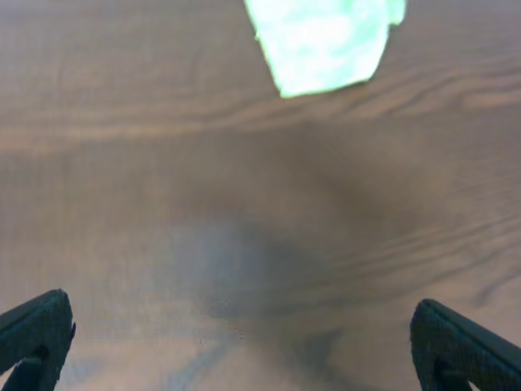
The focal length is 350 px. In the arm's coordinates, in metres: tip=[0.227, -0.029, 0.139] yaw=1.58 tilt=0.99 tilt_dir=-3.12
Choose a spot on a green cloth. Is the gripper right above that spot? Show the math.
Green cloth: pixel (321, 37)
Going straight down, the gripper lands at: (246, 376)
Error right in the picture ≈ 0.083 m
Error up in the picture ≈ 0.322 m
Picture right, in the arm's axes = (cos(yaw), sin(yaw)) = (cos(1.58), sin(1.58)) = (-0.009, 1.000)
Picture up, in the arm's axes = (-sin(yaw), cos(yaw)) = (-1.000, -0.009)
Move = error right · picture right + error up · picture up = 0.083 · (-0.009, 1.000) + 0.322 · (-1.000, -0.009) = (-0.323, 0.080) m
Target = tip + move = (0.227, -0.029) + (-0.323, 0.080) = (-0.096, 0.051) m
Distance to move = √((-0.323)² + 0.080²) = 0.333 m
Lined up (within 0.02 m)? 0.333 ≥ 0.02, so no
